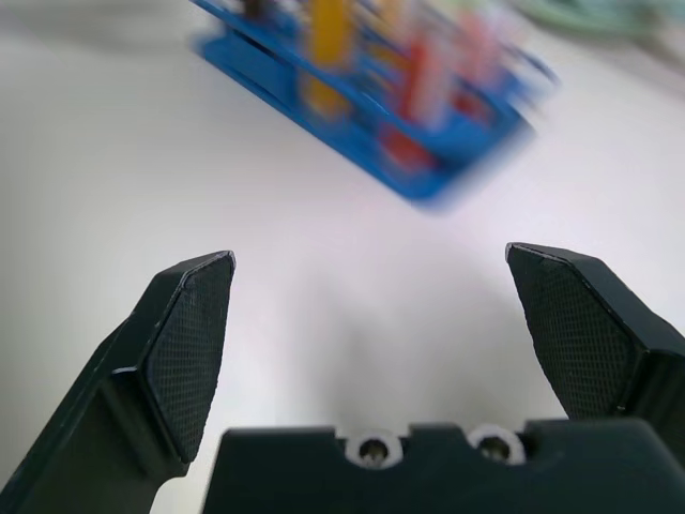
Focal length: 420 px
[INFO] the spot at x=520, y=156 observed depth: 280 millimeters
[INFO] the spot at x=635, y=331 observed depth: 61 millimeters
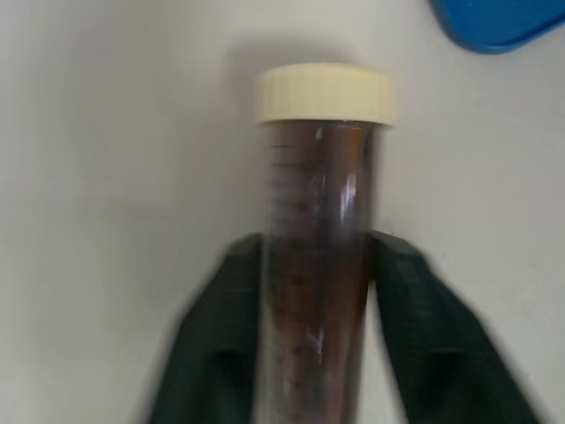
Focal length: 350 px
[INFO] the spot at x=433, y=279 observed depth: 71 millimeters
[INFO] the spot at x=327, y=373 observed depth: 85 millimeters
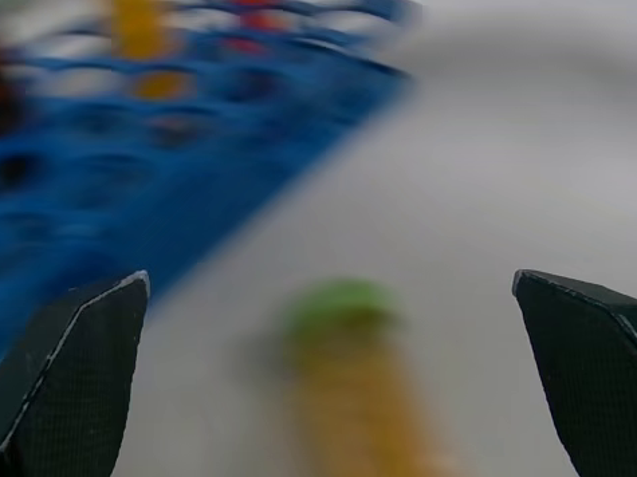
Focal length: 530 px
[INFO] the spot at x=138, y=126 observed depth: 191 millimeters
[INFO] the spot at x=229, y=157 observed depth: 190 millimeters
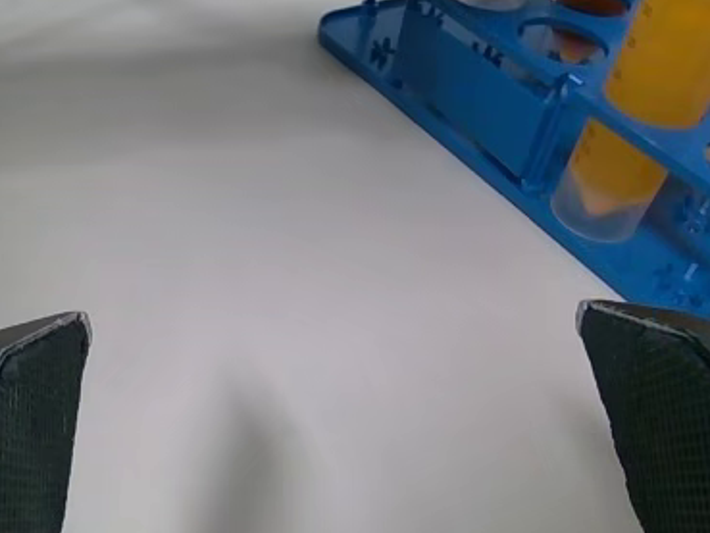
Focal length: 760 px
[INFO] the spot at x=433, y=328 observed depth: 204 millimeters
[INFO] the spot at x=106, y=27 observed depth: 284 millimeters
